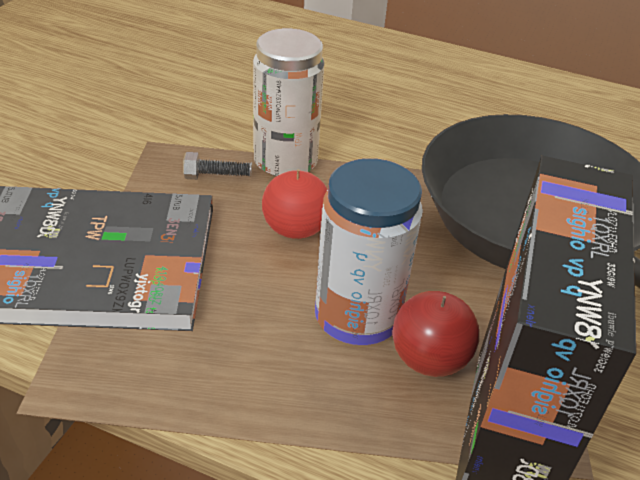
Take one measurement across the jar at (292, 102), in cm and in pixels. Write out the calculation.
True size ≈ 6.7 cm
Endpoints: (254, 102), (321, 102)
Size in pixels = 321 - 254 = 67 px
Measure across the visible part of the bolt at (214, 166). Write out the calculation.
True size ≈ 7.0 cm
Endpoints: (183, 166), (251, 166)
Size in pixels = 251 - 183 = 68 px
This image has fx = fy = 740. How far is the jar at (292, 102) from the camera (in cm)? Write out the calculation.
Distance from the camera = focal length × true size / size in pixels = 740 × 6.7 / 67 = 74.0 cm
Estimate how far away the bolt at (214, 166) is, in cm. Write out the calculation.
Distance from the camera = focal length × true size / size in pixels = 740 × 7.0 / 68 = 76.2 cm
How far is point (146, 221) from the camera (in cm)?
69.0
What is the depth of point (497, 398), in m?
0.413
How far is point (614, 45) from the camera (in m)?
3.149
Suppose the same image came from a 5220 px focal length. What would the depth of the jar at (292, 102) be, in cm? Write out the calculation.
Distance from the camera = focal length × true size / size in pixels = 5220 × 6.7 / 67 = 522.0 cm
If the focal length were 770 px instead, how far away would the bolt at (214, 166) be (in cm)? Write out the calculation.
Distance from the camera = focal length × true size / size in pixels = 770 × 7.0 / 68 = 79.3 cm
